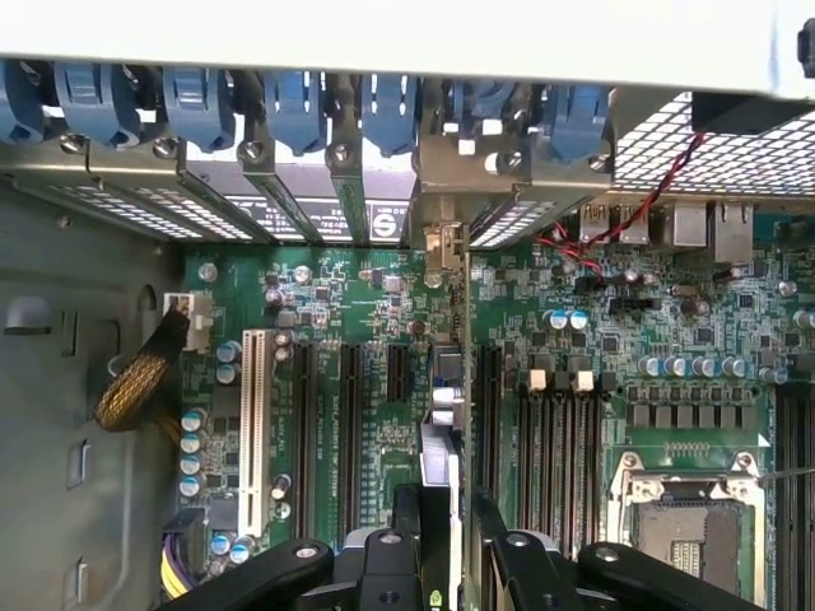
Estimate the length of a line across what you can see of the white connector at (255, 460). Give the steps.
Real span ≈ 8.7 cm
Opposite edges: (253, 537), (260, 329)
Span in the image = √((260 - 253)² + (537 - 329)²) = 208 px
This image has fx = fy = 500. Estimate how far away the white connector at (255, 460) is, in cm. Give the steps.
Distance from the camera = focal length × real span / span in the image = 500 × 8.7 / 208 = 20.9 cm
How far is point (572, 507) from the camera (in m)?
0.226
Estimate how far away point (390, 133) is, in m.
0.107
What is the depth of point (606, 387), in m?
0.211
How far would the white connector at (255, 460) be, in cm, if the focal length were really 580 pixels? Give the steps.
Distance from the camera = focal length × real span / span in the image = 580 × 8.7 / 208 = 24.3 cm
